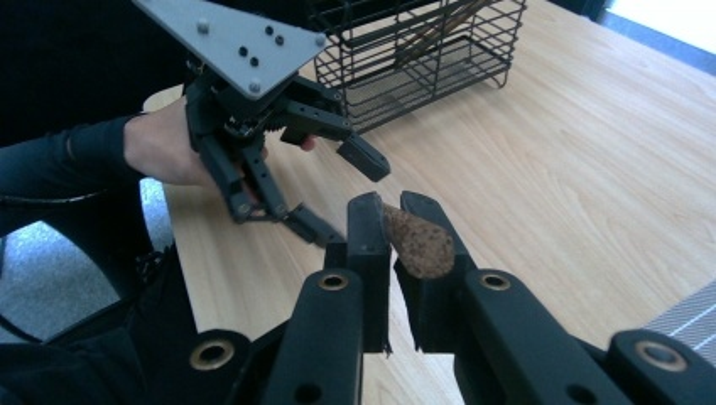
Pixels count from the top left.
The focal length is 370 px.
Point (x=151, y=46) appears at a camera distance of one hundred nine centimetres.
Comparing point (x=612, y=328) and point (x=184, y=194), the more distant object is point (x=184, y=194).
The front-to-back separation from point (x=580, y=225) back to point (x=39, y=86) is seventy-one centimetres.
